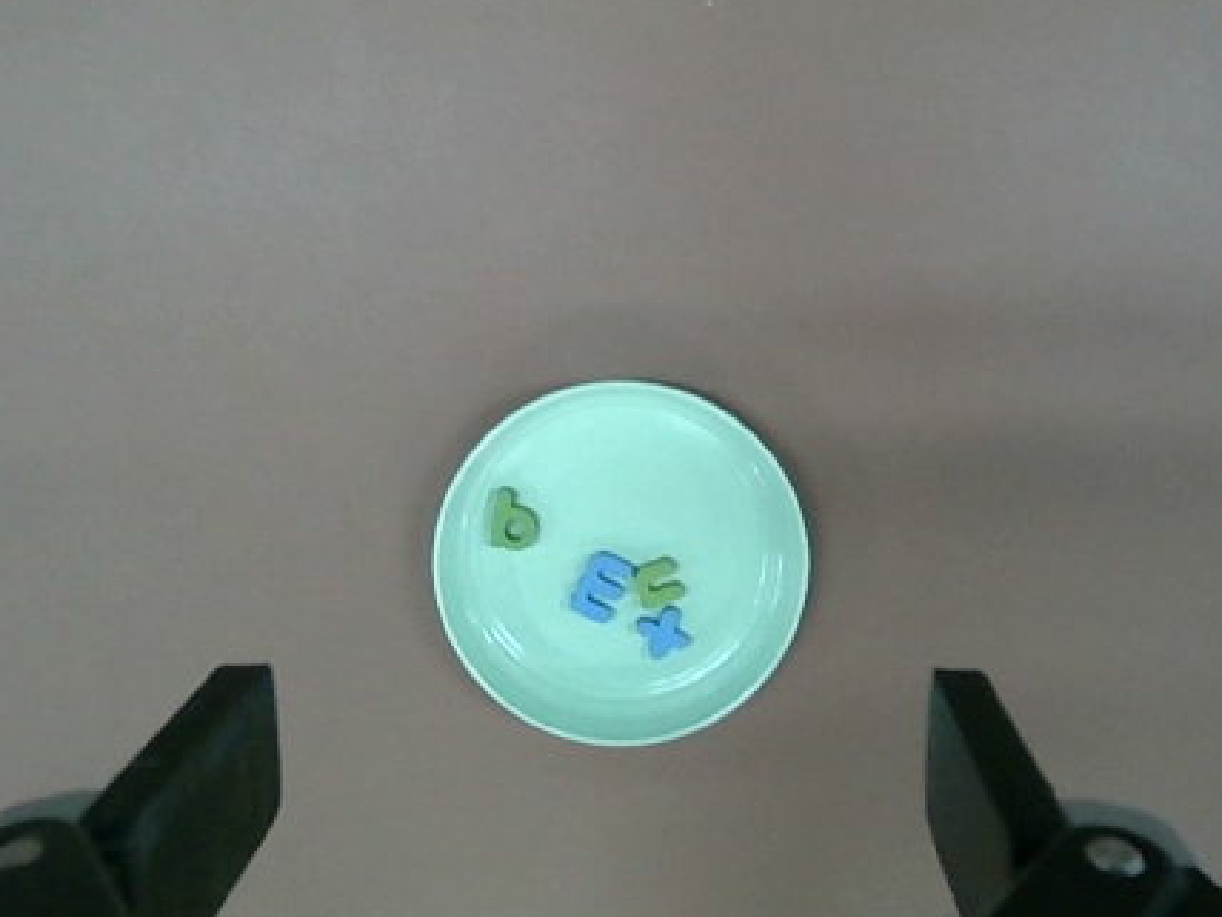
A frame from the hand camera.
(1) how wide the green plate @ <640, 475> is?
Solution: The green plate @ <640, 475>: about 19.9 centimetres.
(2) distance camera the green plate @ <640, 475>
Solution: Maybe 60.7 centimetres.
